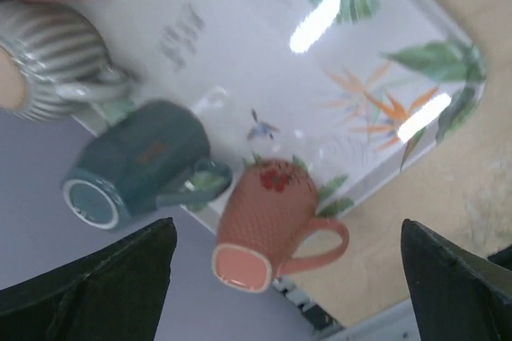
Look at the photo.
If every pixel's y were replaced by height minus y, which side would the leaf-print tray seen at (425, 43) land on, left or right? Answer: Right
If I poke the right side of the salmon mug seen at (268, 222), as seen in the image, does it move closer to the dark green mug seen at (137, 160)? Answer: Yes
Would shifting the dark green mug seen at (137, 160) to the left, in the camera's view, reduce its clearance from the ribbed grey mug seen at (30, 61)? Answer: Yes
